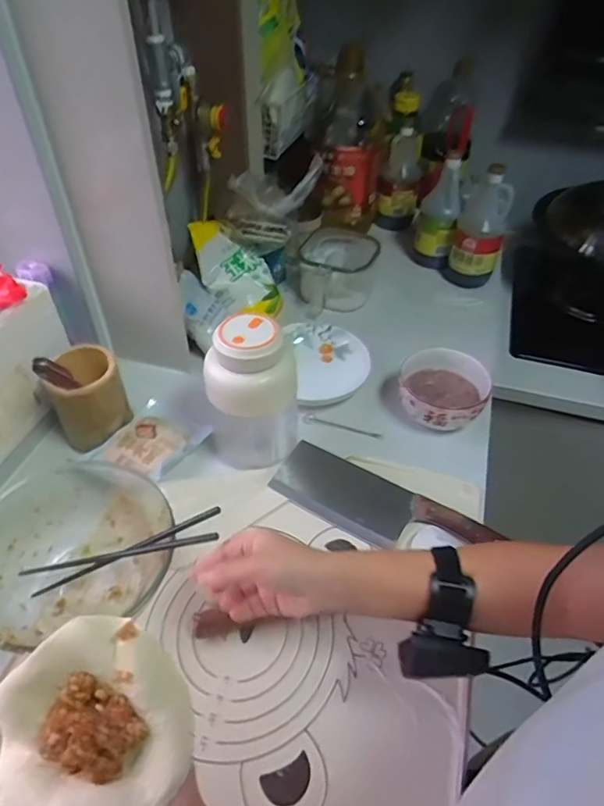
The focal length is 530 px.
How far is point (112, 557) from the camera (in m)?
0.521
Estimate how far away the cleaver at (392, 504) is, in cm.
65.7
